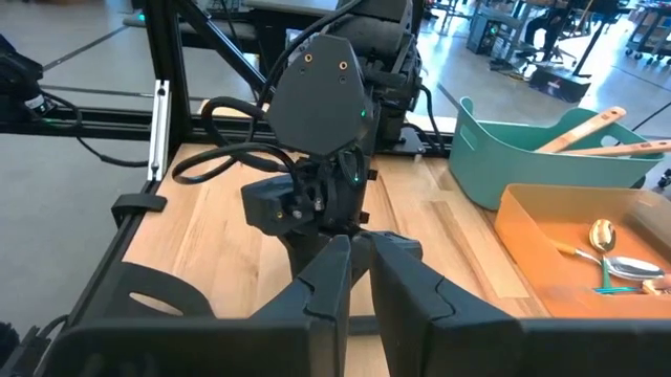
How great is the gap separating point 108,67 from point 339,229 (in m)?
3.48

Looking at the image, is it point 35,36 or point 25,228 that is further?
point 35,36

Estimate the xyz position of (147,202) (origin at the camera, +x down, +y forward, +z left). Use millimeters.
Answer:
(16, 438, 240)

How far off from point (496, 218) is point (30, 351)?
0.55m

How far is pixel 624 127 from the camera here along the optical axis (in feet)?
1.81

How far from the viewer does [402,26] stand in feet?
0.92

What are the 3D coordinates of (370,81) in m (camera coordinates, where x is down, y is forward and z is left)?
(-0.085, 0.264, -0.029)

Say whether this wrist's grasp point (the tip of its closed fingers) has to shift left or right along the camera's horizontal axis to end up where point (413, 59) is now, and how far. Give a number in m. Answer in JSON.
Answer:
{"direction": "right", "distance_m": 0.057}

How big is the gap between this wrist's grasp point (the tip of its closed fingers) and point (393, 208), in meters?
0.40

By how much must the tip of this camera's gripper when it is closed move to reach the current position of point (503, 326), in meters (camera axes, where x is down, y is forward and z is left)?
(-0.002, -0.068, -0.010)

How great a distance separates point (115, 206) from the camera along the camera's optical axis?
429 millimetres

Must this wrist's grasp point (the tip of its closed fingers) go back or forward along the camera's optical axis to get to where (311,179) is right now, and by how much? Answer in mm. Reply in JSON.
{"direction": "forward", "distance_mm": 159}

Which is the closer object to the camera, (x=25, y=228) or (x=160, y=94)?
(x=160, y=94)

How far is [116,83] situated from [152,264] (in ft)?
9.69

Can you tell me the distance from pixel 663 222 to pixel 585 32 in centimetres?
484.0

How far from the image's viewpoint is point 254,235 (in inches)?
16.81

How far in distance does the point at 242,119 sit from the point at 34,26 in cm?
438.7

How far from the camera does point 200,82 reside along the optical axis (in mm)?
2747

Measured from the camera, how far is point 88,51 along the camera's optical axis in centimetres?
316.9

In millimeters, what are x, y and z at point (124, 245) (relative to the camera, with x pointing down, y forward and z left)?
(64, 390, 241)

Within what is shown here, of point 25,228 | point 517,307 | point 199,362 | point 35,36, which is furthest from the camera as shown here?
point 35,36

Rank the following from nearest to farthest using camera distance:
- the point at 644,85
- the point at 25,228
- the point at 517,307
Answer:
the point at 517,307
the point at 25,228
the point at 644,85

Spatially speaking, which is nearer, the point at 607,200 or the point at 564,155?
the point at 564,155

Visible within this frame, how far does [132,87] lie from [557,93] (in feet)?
13.89

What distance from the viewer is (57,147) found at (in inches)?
74.34

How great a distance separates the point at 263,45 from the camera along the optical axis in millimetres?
973

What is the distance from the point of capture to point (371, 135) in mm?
296
